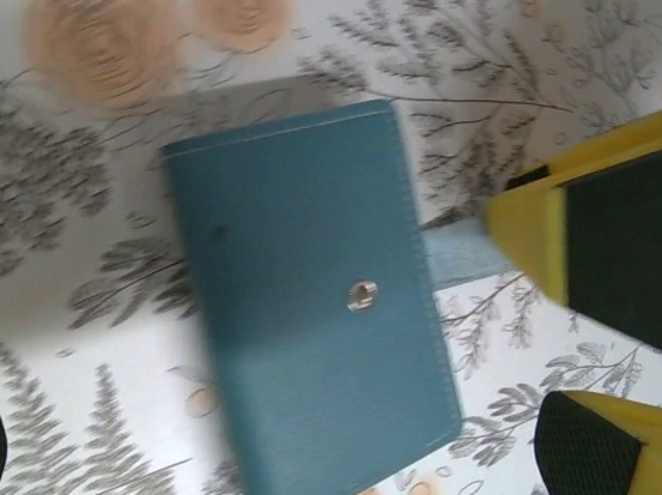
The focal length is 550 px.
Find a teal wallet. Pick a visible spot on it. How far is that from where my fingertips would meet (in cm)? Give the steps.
Where the fingertips would meet: pixel (268, 419), depth ≈ 9.4 cm
Teal wallet: pixel (298, 220), depth ≈ 14.4 cm
Forward = object depth - fingertip depth = 14.4 - 9.4 = 5.0 cm
Right of the fingertips ≈ 0.9 cm
Down from the fingertips ≈ -3.4 cm
Total distance = √(forward² + right² + down²) = √(5.0² + 0.9² + (-3.4)²) = 6.1 cm
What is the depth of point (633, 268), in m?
0.141
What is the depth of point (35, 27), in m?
0.140
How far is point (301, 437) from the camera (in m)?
0.145
